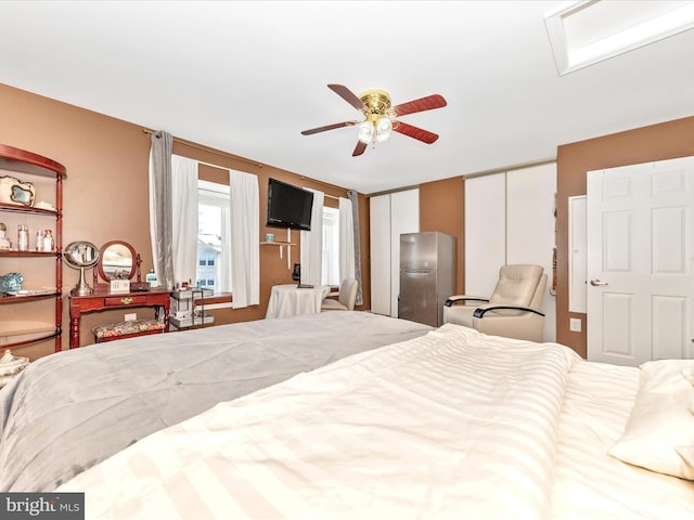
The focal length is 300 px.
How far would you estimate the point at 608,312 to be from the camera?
2.95 m

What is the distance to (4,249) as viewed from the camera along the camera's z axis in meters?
2.17

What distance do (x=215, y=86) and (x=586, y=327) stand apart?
435cm

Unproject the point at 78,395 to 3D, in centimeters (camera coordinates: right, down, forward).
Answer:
(-84, 43, 95)

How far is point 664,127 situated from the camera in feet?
9.64

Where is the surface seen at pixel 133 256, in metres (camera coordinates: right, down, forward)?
(-2.13, -0.04, 3.03)

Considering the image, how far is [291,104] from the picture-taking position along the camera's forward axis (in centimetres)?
263

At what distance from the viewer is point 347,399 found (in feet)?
3.06

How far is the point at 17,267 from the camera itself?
7.99ft

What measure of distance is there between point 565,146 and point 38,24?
468 centimetres

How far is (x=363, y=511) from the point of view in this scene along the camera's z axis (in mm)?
515

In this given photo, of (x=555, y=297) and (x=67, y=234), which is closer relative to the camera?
(x=67, y=234)

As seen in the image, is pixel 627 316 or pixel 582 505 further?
pixel 627 316

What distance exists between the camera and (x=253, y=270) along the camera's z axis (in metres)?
4.01

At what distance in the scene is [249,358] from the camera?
4.45 feet

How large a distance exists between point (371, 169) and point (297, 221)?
1.33 meters

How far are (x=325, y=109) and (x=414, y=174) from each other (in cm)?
239

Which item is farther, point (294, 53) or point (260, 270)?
point (260, 270)

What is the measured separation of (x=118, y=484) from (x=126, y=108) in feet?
10.5

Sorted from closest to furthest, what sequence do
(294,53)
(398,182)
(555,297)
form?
(294,53), (555,297), (398,182)

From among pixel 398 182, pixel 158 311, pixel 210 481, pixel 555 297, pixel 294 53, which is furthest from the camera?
pixel 398 182

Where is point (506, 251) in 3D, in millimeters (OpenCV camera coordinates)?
(2257, -115, 4277)

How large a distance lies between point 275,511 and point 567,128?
391 centimetres
